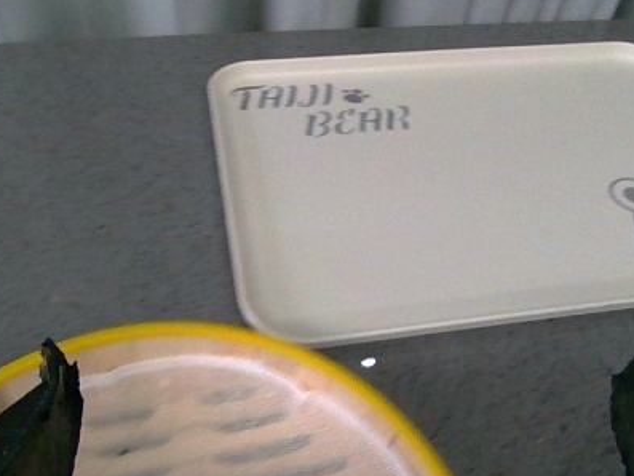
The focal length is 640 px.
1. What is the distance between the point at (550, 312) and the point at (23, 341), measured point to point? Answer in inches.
Around 10.8 inches, point to point.
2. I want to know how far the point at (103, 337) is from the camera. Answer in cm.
I'd estimate 25.5 centimeters.
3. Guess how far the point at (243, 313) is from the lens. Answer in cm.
It's 32.7 centimeters away.
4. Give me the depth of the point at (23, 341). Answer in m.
Roughly 0.311 meters.
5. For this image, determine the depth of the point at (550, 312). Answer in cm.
Estimated at 34.5 centimeters.
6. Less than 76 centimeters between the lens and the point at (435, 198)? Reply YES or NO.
YES.
